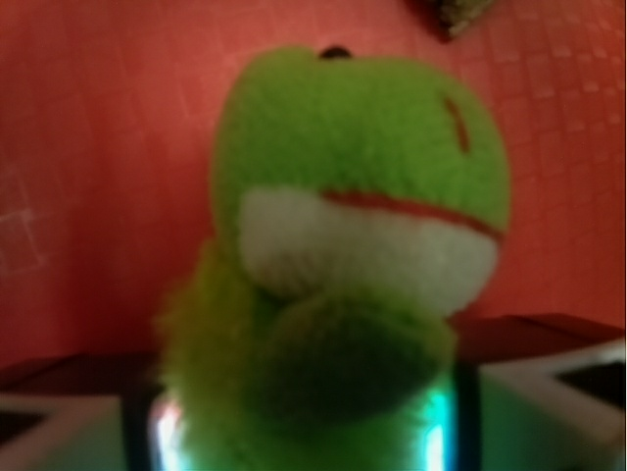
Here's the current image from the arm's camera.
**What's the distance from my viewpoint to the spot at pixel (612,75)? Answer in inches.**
3.2

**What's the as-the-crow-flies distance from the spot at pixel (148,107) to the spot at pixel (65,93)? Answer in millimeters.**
19

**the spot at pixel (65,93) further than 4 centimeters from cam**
Yes.

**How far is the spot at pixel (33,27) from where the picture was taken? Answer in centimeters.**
6.5

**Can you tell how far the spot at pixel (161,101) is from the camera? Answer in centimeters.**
7.1

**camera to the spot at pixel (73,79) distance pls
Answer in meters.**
0.068

